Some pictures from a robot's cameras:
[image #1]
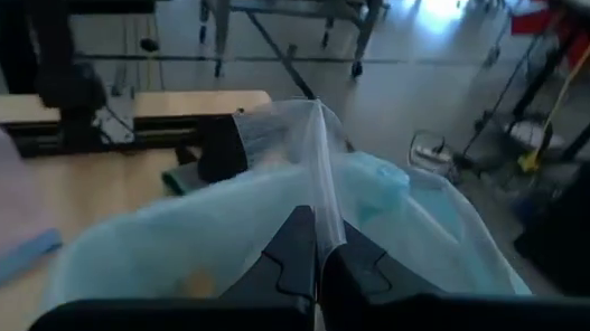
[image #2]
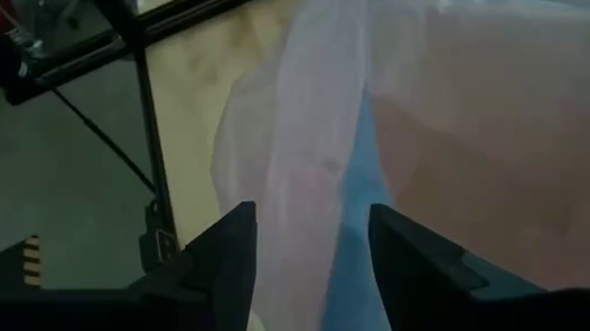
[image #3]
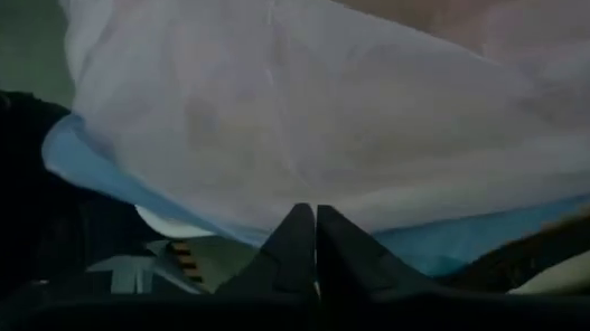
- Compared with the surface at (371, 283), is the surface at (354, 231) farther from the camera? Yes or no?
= Yes.
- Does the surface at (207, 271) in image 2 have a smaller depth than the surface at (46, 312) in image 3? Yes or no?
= No.
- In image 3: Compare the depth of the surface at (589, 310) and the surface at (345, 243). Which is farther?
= surface at (345, 243)
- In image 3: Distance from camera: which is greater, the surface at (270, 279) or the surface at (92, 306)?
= surface at (270, 279)
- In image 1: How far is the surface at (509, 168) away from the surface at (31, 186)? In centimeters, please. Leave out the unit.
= 237.2
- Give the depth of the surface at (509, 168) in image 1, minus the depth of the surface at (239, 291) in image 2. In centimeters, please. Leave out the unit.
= 212.1
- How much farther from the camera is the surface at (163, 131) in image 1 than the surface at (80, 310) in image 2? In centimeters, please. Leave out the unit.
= 63.0
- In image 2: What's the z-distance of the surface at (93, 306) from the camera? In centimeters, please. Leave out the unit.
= 3.4
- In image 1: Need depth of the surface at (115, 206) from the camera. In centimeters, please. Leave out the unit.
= 53.4
